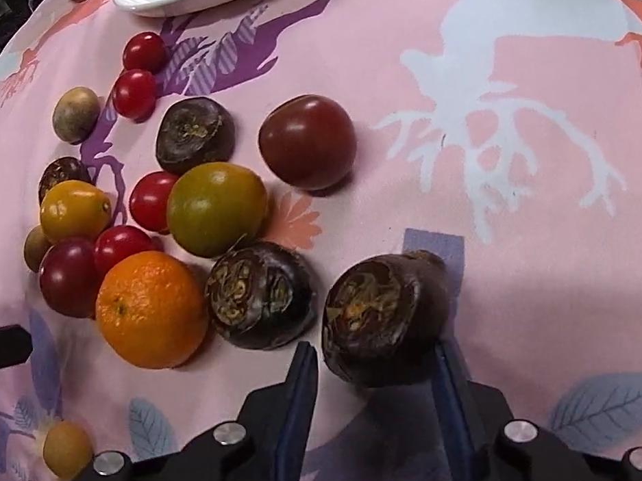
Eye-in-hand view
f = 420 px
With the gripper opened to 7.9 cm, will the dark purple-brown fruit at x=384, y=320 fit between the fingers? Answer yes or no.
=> yes
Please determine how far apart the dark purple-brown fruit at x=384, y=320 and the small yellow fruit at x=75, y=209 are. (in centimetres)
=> around 17.1 cm
